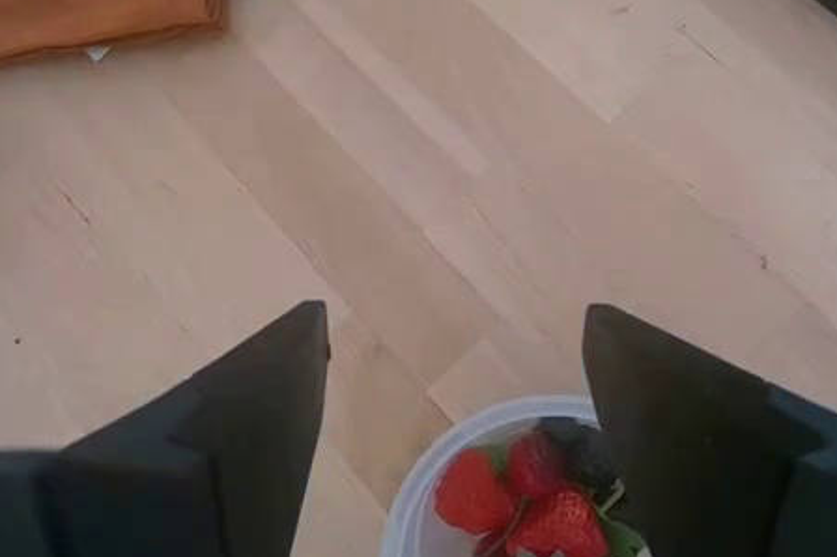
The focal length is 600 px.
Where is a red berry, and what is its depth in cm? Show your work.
Position in the image: (537, 455)
Opposite edges: (523, 435), (546, 495)
Apparent size = sqrt((546 - 523)^2 + (495 - 435)^2) = 64 px
Physical size: about 2.1 cm
Distance from the camera = focal length * physical size / apparent size = 600 * 2.1 / 64 = 19.7 cm
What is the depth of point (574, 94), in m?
0.272
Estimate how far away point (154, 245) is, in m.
0.299
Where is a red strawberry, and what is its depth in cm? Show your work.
Position in the image: (473, 499)
Opposite edges: (440, 515), (498, 480)
Apparent size = sqrt((498 - 440)^2 + (515 - 480)^2) = 68 px
Physical size: about 2.4 cm
Distance from the camera = focal length * physical size / apparent size = 600 * 2.4 / 68 = 21.2 cm
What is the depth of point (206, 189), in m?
0.298
